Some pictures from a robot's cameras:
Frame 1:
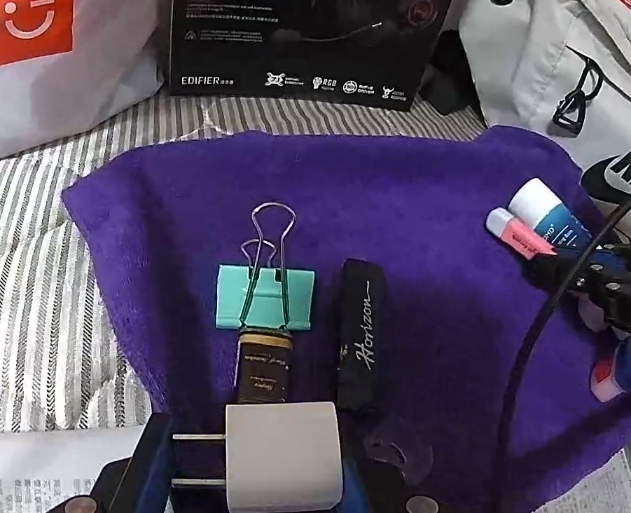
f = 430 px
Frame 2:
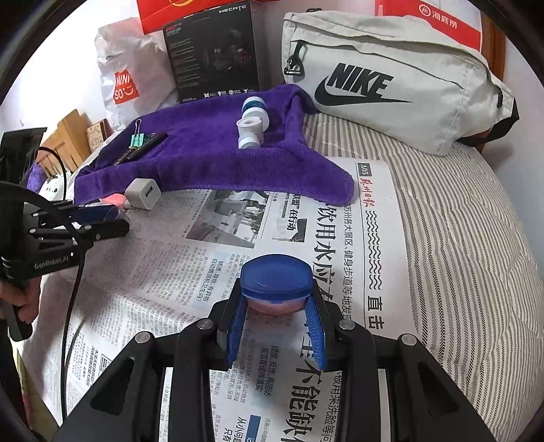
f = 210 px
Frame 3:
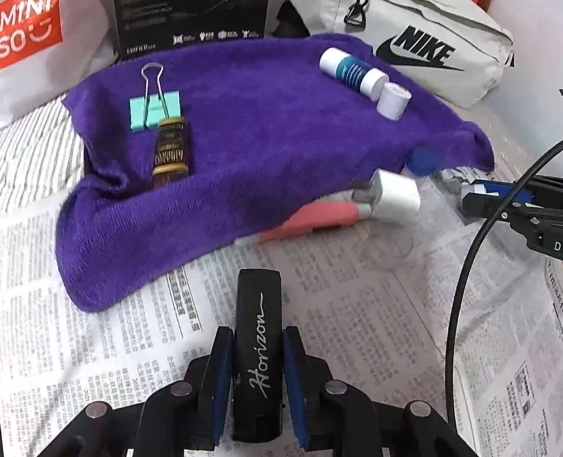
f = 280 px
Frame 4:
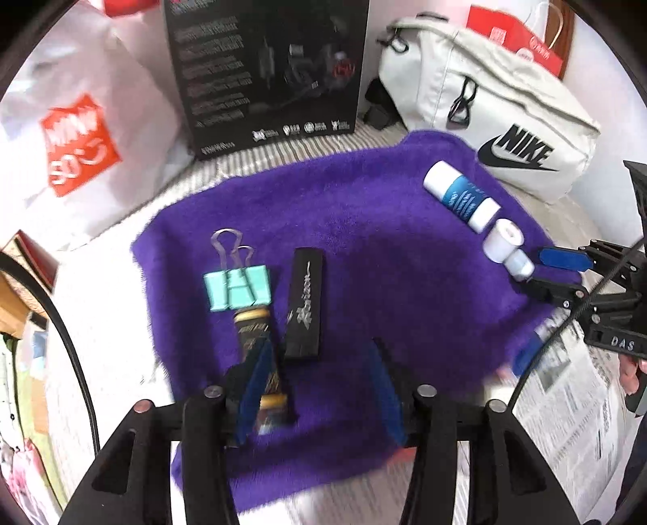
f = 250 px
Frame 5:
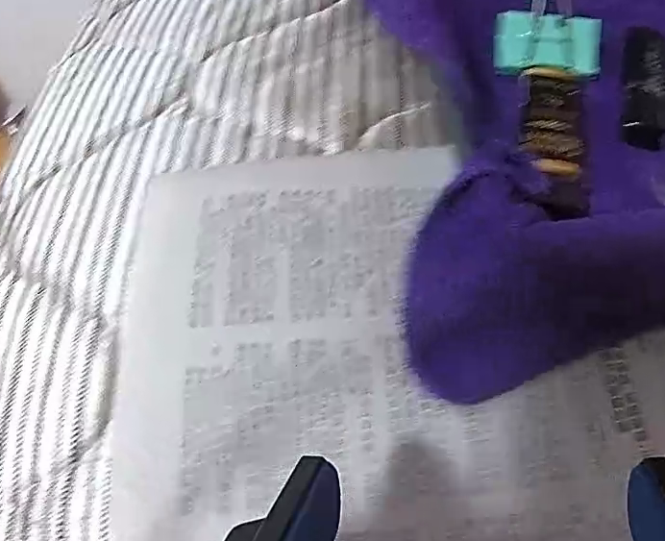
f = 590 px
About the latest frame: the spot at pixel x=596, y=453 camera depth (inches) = 6
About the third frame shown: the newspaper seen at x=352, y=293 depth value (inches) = 6
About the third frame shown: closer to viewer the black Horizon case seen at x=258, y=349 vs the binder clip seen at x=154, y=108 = black Horizon case
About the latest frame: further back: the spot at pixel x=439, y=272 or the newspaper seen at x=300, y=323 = newspaper seen at x=300, y=323
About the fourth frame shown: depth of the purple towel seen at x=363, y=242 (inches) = 8
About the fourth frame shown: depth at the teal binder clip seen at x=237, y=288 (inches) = 6
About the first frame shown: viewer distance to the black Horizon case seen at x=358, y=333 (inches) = 7
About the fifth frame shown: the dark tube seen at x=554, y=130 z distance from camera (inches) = 8
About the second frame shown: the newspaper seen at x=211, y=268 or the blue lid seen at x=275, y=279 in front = blue lid
